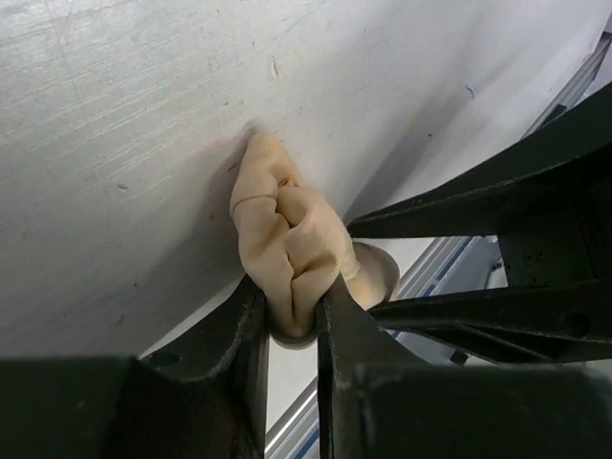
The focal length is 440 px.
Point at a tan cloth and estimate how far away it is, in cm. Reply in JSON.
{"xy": [295, 241], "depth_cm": 10.9}
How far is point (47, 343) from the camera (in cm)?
10.0
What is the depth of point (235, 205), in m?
0.118
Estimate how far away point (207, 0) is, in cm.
9.3
